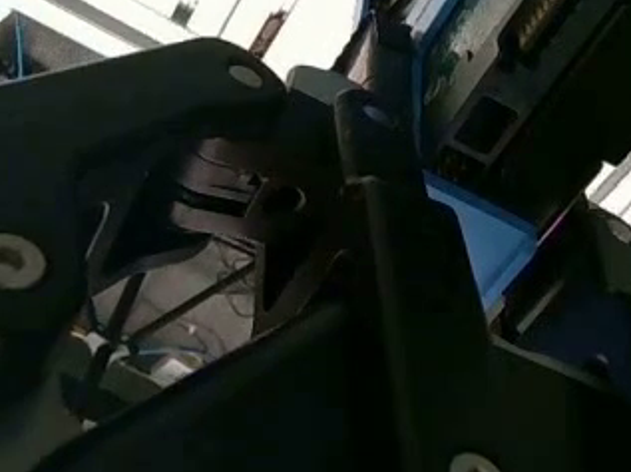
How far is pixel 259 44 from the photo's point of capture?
0.395 meters

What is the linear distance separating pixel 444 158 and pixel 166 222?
0.157 feet

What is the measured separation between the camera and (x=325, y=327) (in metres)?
0.083

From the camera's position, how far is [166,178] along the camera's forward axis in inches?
4.16

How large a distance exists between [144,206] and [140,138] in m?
0.013

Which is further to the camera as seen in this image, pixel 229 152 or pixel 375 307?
pixel 229 152

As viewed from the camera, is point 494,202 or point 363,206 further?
point 494,202

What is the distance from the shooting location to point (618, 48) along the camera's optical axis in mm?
112

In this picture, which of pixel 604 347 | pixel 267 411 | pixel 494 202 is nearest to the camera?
pixel 267 411

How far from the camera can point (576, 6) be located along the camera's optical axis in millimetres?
112

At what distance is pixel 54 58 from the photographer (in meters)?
1.352

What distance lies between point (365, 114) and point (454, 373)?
50 millimetres

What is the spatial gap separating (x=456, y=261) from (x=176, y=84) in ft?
0.140

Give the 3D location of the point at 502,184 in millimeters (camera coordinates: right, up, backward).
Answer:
(31, 9, -128)

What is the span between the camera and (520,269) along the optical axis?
0.130 metres

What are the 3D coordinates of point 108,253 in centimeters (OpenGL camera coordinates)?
(-2.5, -0.2, -9.9)

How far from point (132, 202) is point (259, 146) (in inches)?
0.75

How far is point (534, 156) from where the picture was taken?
0.409 ft

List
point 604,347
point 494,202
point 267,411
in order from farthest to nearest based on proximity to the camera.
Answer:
1. point 494,202
2. point 604,347
3. point 267,411

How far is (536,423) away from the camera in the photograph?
0.083 m

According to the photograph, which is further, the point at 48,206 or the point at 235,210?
the point at 235,210

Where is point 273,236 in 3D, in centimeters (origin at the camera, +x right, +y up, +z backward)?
(-0.5, 0.0, -11.0)
